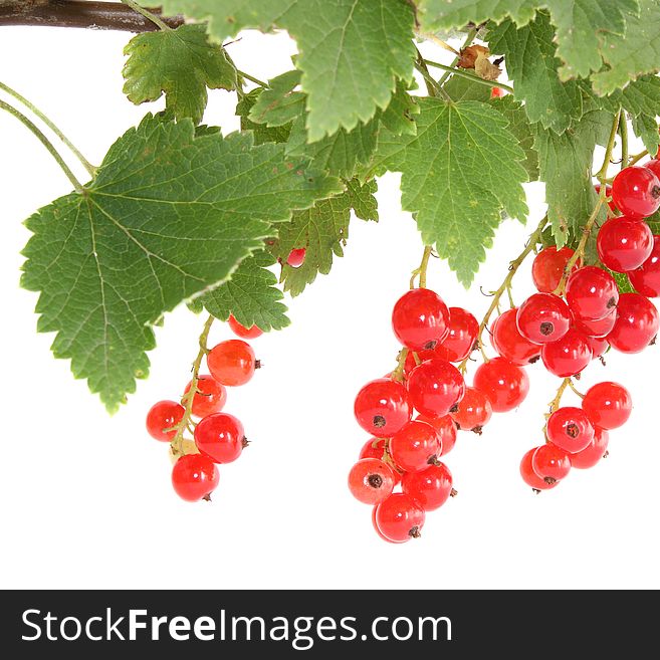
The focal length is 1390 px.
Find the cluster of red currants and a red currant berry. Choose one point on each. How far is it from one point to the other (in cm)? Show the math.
Cluster of red currants: at (395, 407), depth: about 22.0 cm
Red currant berry: at (382, 407), depth: about 22.0 cm
Offset across the image: about 0.2 cm
Depth offset = 22.0 - 22.0 = 0.0 cm
Total distance = sqrt(offset across the image^2 + depth offset^2) = sqrt(0.2^2 + 0.0^2) = 0.2 cm
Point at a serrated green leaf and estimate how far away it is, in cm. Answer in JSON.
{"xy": [154, 239], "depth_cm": 20.5}
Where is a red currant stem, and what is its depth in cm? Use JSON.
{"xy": [595, 209], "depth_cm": 22.1}
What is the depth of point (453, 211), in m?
0.21
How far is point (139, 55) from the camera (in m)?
0.23
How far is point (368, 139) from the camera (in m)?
0.20
